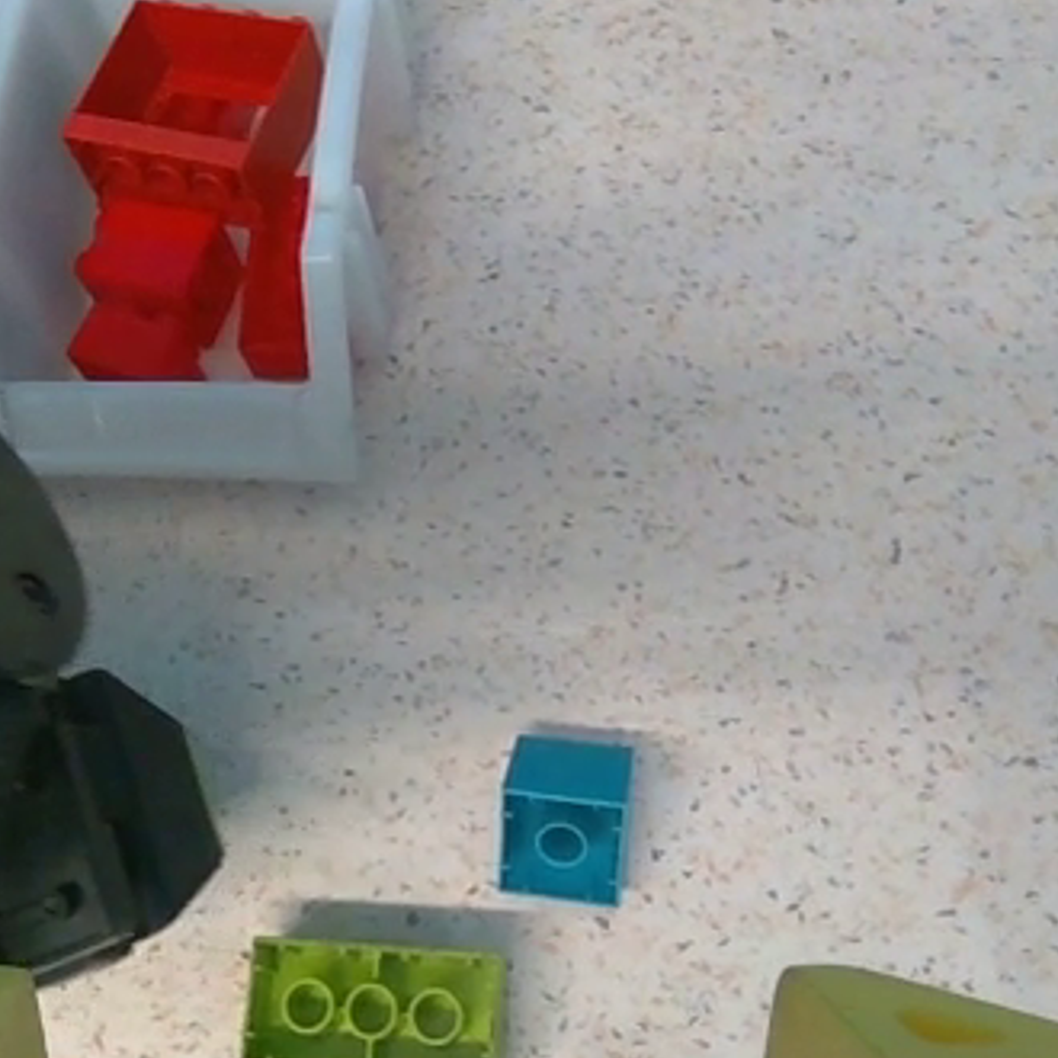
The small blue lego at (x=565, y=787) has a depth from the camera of 31.6 cm.
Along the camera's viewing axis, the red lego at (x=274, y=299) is 38.6 cm out.
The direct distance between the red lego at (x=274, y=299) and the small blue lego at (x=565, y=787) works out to 17.3 cm.
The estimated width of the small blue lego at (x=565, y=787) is 3.1 cm.
